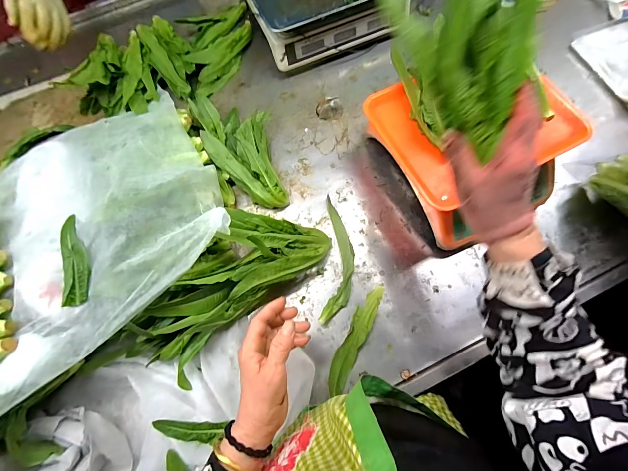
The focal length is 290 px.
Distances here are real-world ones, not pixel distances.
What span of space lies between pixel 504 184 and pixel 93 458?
2.067ft

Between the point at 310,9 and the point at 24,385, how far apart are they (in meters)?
0.76

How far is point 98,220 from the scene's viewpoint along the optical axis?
417 mm

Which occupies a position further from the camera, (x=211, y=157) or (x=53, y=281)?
(x=211, y=157)

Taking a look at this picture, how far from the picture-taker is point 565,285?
291 millimetres

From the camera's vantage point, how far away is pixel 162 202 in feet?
1.48

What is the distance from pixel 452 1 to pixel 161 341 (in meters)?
0.58

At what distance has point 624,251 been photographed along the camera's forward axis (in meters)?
0.51

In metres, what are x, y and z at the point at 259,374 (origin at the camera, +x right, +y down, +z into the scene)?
(-0.059, 0.149, 0.316)

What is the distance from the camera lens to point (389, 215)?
1.832 ft

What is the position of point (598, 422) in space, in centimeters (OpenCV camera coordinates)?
(23.3, 15.4, 24.1)

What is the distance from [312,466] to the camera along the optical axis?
10.34 inches

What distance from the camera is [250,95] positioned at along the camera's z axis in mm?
654

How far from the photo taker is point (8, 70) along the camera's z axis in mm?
678

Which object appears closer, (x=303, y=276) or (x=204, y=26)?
(x=303, y=276)

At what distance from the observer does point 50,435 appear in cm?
42.7

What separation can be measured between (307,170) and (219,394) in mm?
421

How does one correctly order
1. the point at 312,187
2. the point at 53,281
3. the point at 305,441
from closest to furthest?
the point at 305,441 < the point at 53,281 < the point at 312,187

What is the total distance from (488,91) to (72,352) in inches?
22.57

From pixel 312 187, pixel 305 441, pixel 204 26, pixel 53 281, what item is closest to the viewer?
pixel 305 441

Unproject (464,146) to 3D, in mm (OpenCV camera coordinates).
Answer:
(152, -90, 297)

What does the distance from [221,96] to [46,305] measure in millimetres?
500

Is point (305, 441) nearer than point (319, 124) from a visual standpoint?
Yes
